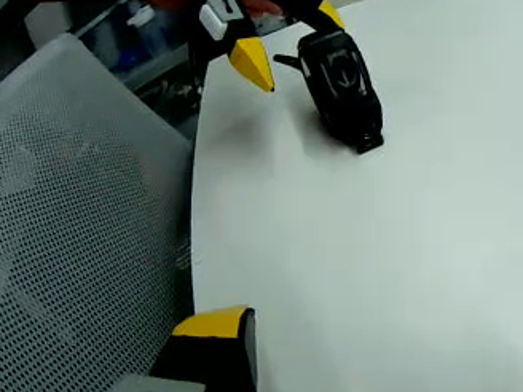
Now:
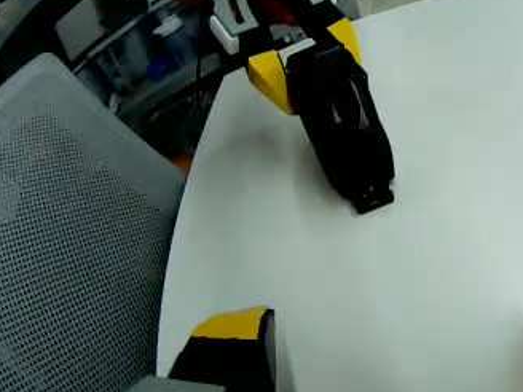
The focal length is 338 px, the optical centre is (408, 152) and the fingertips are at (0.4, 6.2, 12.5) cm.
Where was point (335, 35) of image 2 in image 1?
[336, 22]
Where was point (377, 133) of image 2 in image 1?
[372, 97]
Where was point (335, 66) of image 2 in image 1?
[340, 45]
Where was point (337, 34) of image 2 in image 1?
[336, 21]
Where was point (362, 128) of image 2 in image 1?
[361, 92]
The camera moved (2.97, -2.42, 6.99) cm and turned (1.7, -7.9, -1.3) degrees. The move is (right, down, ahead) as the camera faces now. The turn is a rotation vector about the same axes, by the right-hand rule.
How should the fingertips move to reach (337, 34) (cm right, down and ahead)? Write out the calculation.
Same point in image 1: (336, 21)
Lens distortion: large, but it has little effect on this depth
Corrected for the turn = (336, 21) rotated by (-1.7, 7.9, 1.3) degrees = (387, 34)
Shift in x = 387 - 337 = 50 px
Pixels from centre = 387 - 408 = -21 px
Depth = (focal length * move right - pixels from centre * move ahead) / shift = (338 * 2.97 - (-21) * 6.99) / 50 = (1003.86 - (-146.79)) / 50 = 1150.65 / 50 = 23.0 cm
Right of the camera ≈ -5.2 cm
Down from the camera ≈ -8.6 cm
From the fingertips = (right, down, depth) - fingertips = (-5.2, -8.6, 23.0) - (0.4, 6.2, 12.5) = (-5.6, -14.8, 10.5) cm
Between the fingers? no
